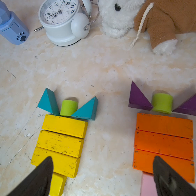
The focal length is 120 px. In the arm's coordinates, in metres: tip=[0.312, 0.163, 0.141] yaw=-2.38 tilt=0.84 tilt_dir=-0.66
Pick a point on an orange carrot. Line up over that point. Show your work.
Orange carrot: pixel (164, 139)
Where the gripper would land: (112, 155)
Error right in the image ≈ 0.087 m
Error up in the image ≈ 0.025 m
Image right, in the arm's axes = (cos(yaw), sin(yaw)) = (cos(-2.38), sin(-2.38)) = (-0.724, -0.690)
Image up, in the arm's axes = (-sin(yaw), cos(yaw)) = (0.690, -0.724)
Move = error right × image right + error up × image up = 0.087 × (-0.724, -0.690) + 0.025 × (0.690, -0.724) = (-0.046, -0.078) m
Target = tip + move = (0.312, 0.163) + (-0.046, -0.078) = (0.266, 0.085) m
Distance to move = √((-0.046)² + (-0.078)²) = 0.091 m
Already lined up (within 0.02 m)? 0.091 ≥ 0.02, so no
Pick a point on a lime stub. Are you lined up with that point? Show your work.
Lime stub: pixel (68, 107)
Where the gripper would land: (112, 155)
Error right in the image ≈ -0.086 m
Error up in the image ≈ 0.082 m
Image right, in the arm's axes = (cos(yaw), sin(yaw)) = (cos(-2.38), sin(-2.38)) = (-0.724, -0.690)
Image up, in the arm's axes = (-sin(yaw), cos(yaw)) = (0.690, -0.724)
Move = error right × image right + error up × image up = -0.086 × (-0.724, -0.690) + 0.082 × (0.690, -0.724) = (0.119, 0.000) m
Target = tip + move = (0.312, 0.163) + (0.119, 0.000) = (0.431, 0.163) m
Distance to move = √(0.119² + 0.000²) = 0.119 m
Lined up (within 0.02 m)? 0.119 ≥ 0.02, so no
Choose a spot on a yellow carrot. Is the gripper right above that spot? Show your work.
Yellow carrot: pixel (62, 139)
Where the gripper would land: (112, 155)
Error right in the image ≈ -0.095 m
Error up in the image ≈ 0.025 m
Image right, in the arm's axes = (cos(yaw), sin(yaw)) = (cos(-2.38), sin(-2.38)) = (-0.724, -0.690)
Image up, in the arm's axes = (-sin(yaw), cos(yaw)) = (0.690, -0.724)
Move = error right × image right + error up × image up = -0.095 × (-0.724, -0.690) + 0.025 × (0.690, -0.724) = (0.086, 0.047) m
Target = tip + move = (0.312, 0.163) + (0.086, 0.047) = (0.398, 0.210) m
Distance to move = √(0.086² + 0.047²) = 0.098 m
Lined up (within 0.02 m)? 0.098 ≥ 0.02, so no
